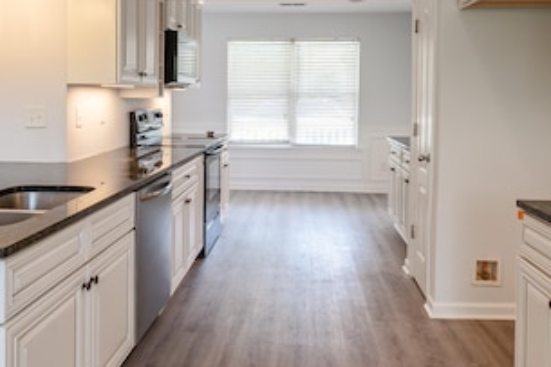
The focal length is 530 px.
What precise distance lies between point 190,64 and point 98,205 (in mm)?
2955

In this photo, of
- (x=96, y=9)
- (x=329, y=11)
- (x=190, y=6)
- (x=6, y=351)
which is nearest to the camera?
(x=6, y=351)

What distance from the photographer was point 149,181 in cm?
272

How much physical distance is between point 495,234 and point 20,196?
2.58 metres

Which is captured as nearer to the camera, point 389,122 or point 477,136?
point 477,136

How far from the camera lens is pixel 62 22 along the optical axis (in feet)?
9.69

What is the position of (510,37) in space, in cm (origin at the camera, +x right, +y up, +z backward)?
(136, 86, -299)

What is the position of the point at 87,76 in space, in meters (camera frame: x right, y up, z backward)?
(-1.10, 0.63, -3.02)

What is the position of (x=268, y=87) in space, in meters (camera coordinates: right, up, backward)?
(-0.11, 1.37, -7.34)

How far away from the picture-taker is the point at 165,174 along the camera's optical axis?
301cm

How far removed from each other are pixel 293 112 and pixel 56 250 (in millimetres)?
5779

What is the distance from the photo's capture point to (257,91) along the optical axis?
7.35m

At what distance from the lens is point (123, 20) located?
10.0 feet

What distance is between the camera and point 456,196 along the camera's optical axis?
315 cm

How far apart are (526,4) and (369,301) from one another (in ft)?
6.70

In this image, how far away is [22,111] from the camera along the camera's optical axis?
3.05 m

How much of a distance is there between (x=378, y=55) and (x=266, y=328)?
4.99 meters

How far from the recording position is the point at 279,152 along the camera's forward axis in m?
7.43

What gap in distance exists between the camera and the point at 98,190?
2.32 metres

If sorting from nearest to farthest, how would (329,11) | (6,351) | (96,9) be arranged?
1. (6,351)
2. (96,9)
3. (329,11)

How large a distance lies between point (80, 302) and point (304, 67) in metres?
5.75

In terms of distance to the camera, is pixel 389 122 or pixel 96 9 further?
pixel 389 122

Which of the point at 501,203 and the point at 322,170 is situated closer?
the point at 501,203
